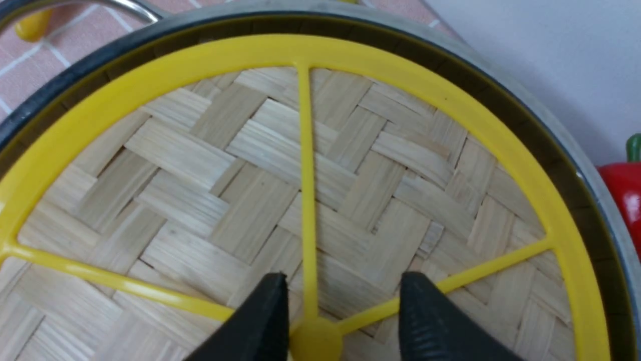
What's the range from the camera to pixel column 436, row 330 in inches? Just the number.
3.5

How far is pixel column 224, row 336 from where the picture was taken in inches? Just the number.
3.3

distance camera pixel column 264, row 281
Measure in inches. Just the number.
4.3

Pixel column 257, row 295 — depth in inches? Just the number.
4.0

